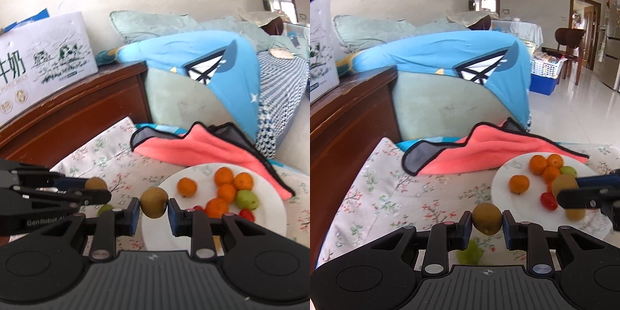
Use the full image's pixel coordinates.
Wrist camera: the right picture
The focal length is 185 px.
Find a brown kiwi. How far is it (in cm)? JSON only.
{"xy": [487, 219], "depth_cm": 13.8}
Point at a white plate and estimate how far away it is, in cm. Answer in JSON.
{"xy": [505, 178], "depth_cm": 29.9}
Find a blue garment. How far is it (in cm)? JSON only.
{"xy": [451, 59], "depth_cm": 31.3}
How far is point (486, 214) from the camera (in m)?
0.140
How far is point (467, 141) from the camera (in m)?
0.368
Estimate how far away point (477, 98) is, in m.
0.367
